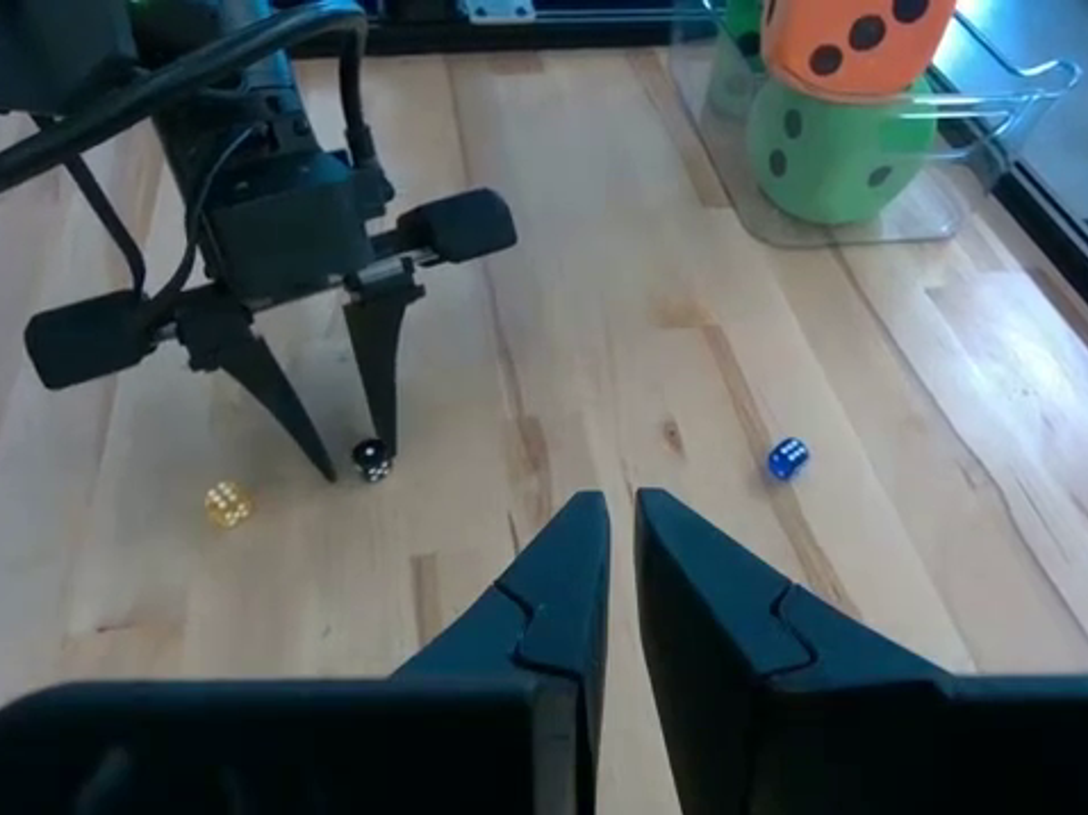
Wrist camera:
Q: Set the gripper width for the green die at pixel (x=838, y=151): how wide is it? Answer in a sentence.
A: The real-world width of the green die at pixel (x=838, y=151) is close to 10.1 centimetres.
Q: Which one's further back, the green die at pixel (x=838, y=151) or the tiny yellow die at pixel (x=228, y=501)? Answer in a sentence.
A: Seen from the camera, of the green die at pixel (x=838, y=151) and the tiny yellow die at pixel (x=228, y=501) the further one is the green die.
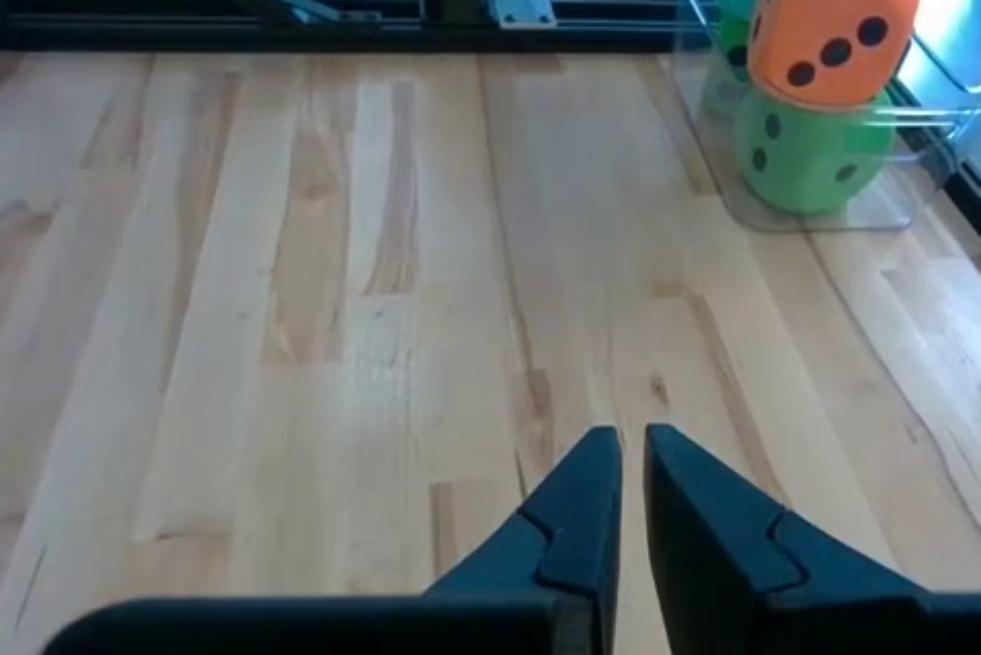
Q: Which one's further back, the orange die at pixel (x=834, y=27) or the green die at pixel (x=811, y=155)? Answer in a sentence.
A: Seen from the camera, of the orange die at pixel (x=834, y=27) and the green die at pixel (x=811, y=155) the further one is the green die.
